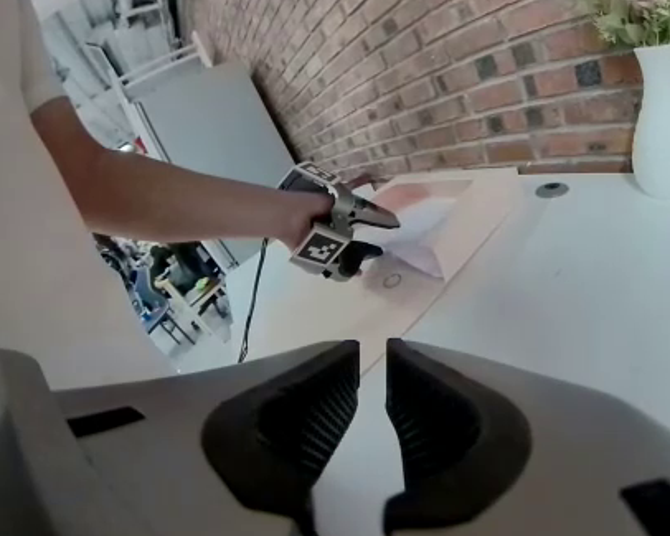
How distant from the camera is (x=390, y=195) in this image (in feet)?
1.902

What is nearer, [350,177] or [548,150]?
[548,150]

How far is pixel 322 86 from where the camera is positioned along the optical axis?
76.1 centimetres

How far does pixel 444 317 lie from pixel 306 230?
8.02 inches

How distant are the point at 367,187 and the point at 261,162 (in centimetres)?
64.2

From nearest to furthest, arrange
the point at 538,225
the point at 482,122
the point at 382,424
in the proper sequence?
the point at 382,424
the point at 538,225
the point at 482,122

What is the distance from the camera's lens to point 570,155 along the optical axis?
325 millimetres

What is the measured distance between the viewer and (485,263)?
1.027 feet

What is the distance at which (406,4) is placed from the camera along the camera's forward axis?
0.346 metres

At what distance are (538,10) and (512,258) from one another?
0.423m

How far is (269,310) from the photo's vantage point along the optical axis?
521mm

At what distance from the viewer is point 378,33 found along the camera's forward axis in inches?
17.82

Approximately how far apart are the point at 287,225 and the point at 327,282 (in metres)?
0.207

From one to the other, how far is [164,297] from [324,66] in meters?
2.419

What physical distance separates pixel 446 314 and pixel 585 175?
15.08 inches

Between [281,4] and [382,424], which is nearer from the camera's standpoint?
[382,424]

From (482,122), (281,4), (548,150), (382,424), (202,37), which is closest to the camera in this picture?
(382,424)

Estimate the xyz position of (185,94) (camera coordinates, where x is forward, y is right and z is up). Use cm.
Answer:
(89.9, -70.8, 73.6)

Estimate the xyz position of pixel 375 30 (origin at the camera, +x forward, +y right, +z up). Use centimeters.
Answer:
(45.3, 8.4, 59.3)

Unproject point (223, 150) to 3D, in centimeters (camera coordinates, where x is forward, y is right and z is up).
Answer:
(105.2, -53.3, 51.9)

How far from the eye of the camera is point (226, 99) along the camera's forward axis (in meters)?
0.990

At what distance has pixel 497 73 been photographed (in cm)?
32.8
